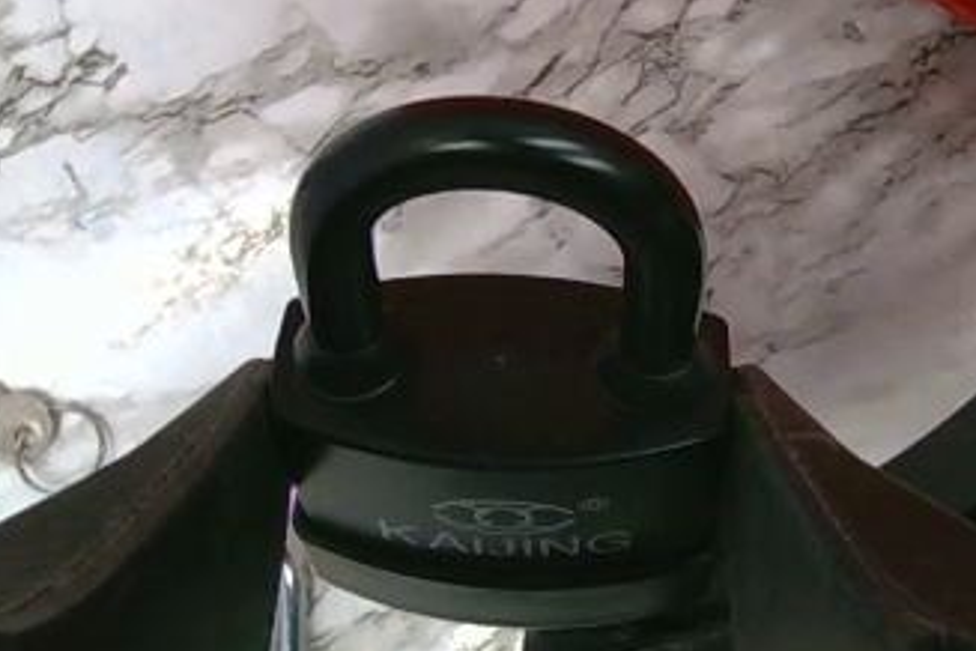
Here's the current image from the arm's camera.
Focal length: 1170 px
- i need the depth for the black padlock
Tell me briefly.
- Approximately 12.7cm.
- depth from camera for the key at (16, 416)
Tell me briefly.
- It's about 30.1cm away.
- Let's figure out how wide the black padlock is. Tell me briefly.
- 5.3cm, roughly.
